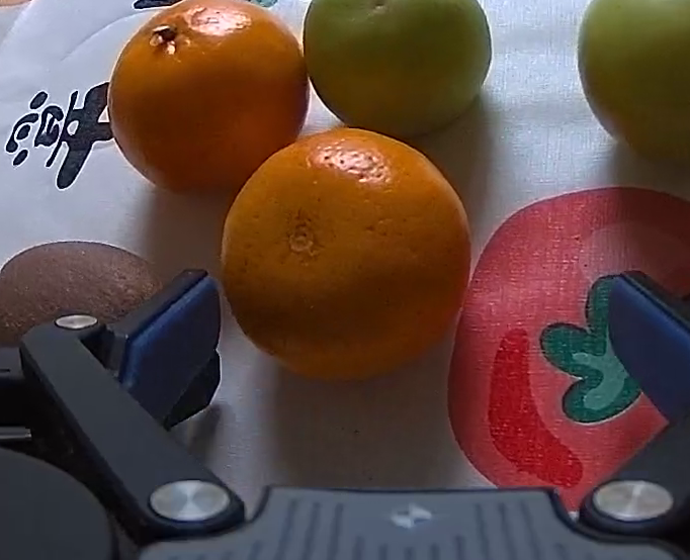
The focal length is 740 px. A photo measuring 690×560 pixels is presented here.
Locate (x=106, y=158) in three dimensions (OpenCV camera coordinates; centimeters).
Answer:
(-8.3, -3.9, 25.0)

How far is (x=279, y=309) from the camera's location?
16.2 cm

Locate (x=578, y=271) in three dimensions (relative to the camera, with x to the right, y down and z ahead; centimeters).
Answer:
(5.7, -0.1, 18.0)

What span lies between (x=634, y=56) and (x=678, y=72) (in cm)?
1.1

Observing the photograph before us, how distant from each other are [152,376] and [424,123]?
11.7cm

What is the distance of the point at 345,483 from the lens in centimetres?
17.4

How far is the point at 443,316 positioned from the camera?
16.4 cm

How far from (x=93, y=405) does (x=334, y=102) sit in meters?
0.137

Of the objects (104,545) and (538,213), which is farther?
(538,213)

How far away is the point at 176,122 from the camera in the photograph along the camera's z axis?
19.6 cm

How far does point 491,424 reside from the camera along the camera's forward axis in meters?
0.171

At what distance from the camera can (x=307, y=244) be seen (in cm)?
15.7

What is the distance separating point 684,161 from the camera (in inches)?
6.66

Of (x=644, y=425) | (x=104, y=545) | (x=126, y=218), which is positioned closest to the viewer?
(x=104, y=545)

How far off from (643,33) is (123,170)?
169mm

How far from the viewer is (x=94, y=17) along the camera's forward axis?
293 millimetres

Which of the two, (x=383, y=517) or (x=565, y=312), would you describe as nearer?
(x=383, y=517)

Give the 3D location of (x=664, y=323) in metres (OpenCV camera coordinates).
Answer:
(0.047, 0.008, 0.107)

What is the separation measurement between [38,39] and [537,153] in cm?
22.1

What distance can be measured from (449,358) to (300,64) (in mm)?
90

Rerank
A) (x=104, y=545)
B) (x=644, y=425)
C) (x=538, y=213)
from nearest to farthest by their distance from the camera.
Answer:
(x=104, y=545) < (x=644, y=425) < (x=538, y=213)

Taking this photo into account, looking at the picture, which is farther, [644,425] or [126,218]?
[126,218]

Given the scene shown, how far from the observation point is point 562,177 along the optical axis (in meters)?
0.193
